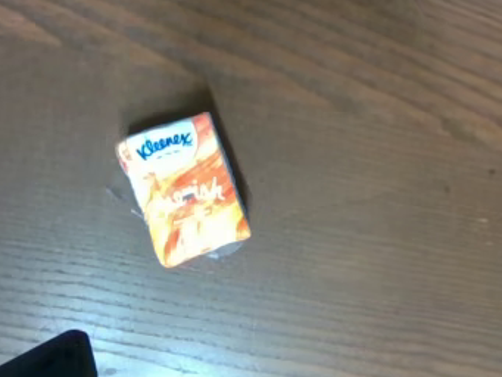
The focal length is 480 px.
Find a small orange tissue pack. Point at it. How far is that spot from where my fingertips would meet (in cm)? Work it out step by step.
Where the fingertips would meet: at (316, 359), depth ≈ 9.5 cm
Small orange tissue pack: at (172, 158), depth ≈ 25.6 cm
Ahead = object depth - fingertip depth = 25.6 - 9.5 = 16.1 cm
Right of the fingertips ≈ -7.9 cm
Down from the fingertips ≈ -5.1 cm
Distance = sqrt(ahead^2 + right^2 + down^2) = sqrt(16.1^2 + (-7.9)^2 + (-5.1)^2) = 18.6 cm
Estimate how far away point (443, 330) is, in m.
0.345
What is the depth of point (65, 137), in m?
0.270
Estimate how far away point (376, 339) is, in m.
0.331
